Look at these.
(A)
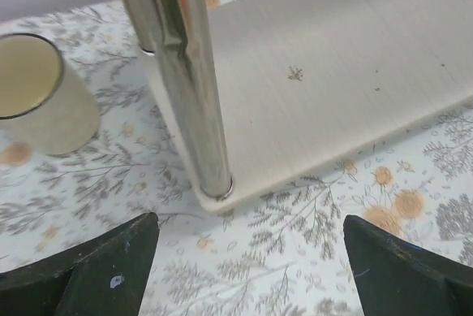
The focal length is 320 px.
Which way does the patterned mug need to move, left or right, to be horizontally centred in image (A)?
right
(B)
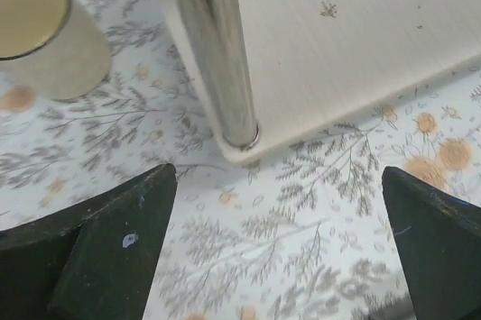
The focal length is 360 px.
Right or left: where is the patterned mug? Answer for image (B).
left
